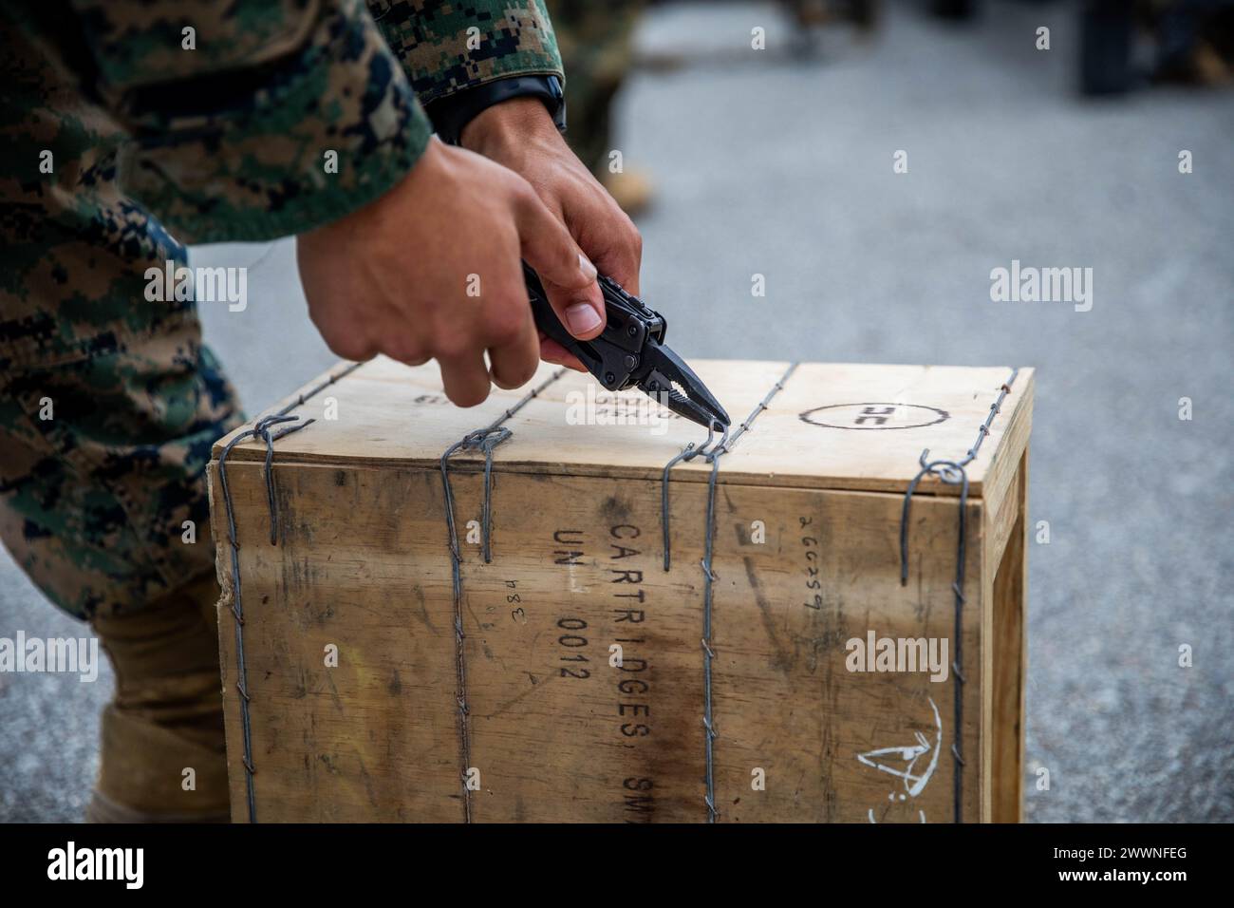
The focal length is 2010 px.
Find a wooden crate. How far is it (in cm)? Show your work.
Pixel: (629, 600)
Endpoints: (222, 619), (1024, 595)
Apparent span = sqrt((1024 - 222)^2 + (619 - 595)^2) = 802 px
Actual span: about 32.7 cm
Depth = focal length * actual span / apparent span = 2010 * 32.7 / 802 = 82.0 cm
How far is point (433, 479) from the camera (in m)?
0.82
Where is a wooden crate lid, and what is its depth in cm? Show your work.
Pixel: (776, 444)
Endpoints: (215, 450), (1029, 419)
Apparent span = sqrt((1029 - 215)^2 + (450 - 419)^2) = 815 px
Actual span: about 34.3 cm
Depth = focal length * actual span / apparent span = 2010 * 34.3 / 815 = 84.6 cm
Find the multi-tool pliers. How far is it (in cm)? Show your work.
Pixel: (632, 352)
Endpoints: (523, 274), (728, 422)
Apparent span = sqrt((728 - 523)^2 + (422 - 274)^2) = 253 px
Actual span: about 10.5 cm
Depth = focal length * actual span / apparent span = 2010 * 10.5 / 253 = 83.4 cm
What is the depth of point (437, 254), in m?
0.72
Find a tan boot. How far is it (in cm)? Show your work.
Pixel: (163, 713)
Endpoints: (156, 822), (173, 595)
Apparent span = sqrt((173 - 156)^2 + (822 - 595)^2) = 228 px
Actual span: about 11.2 cm
Depth = focal length * actual span / apparent span = 2010 * 11.2 / 228 = 98.7 cm
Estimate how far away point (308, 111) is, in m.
0.70
